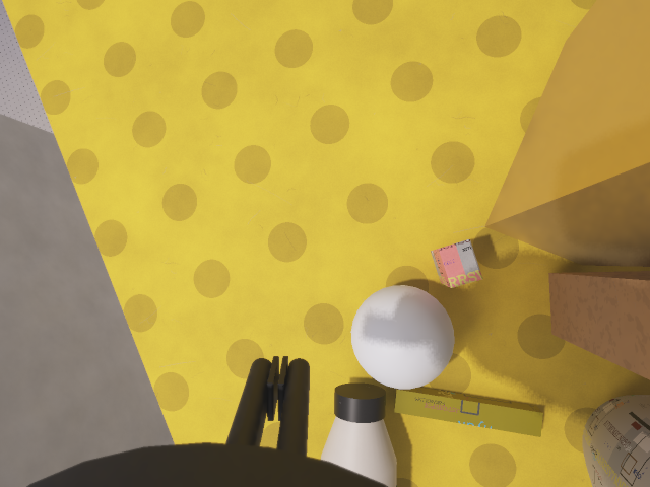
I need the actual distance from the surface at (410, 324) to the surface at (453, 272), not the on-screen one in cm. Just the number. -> 3.4
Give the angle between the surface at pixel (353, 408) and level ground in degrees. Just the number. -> 8
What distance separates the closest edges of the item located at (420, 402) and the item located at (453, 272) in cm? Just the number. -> 6.6
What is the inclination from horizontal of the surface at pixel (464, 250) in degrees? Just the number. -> 0
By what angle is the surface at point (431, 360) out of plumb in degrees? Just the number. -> 54
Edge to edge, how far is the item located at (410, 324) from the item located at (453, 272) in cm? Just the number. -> 0.9
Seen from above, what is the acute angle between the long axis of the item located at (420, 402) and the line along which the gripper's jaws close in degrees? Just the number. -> 6
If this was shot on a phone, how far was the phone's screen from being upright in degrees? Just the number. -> 80
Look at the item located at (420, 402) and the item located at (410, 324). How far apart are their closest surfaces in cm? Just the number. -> 1.0
